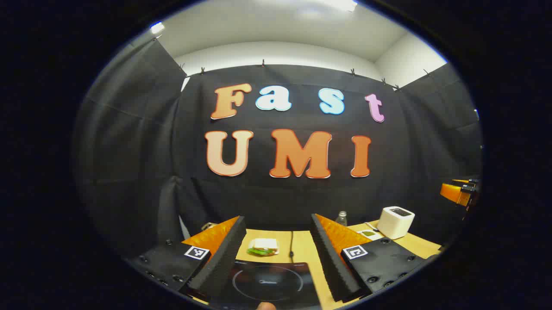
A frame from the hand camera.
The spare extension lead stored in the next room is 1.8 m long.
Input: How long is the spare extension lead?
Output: The spare extension lead is 1.8 m long.
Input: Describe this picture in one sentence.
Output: A fisheye view shows two gripper jaws over a table with a few items on it, in front of a black curtain with large letters spelling "Fast UMI".
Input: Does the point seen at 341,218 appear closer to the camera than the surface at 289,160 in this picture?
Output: Yep
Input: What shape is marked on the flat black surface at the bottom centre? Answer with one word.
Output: circle
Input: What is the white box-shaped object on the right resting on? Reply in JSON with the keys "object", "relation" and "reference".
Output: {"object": "white box-shaped object", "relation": "on", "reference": "table"}
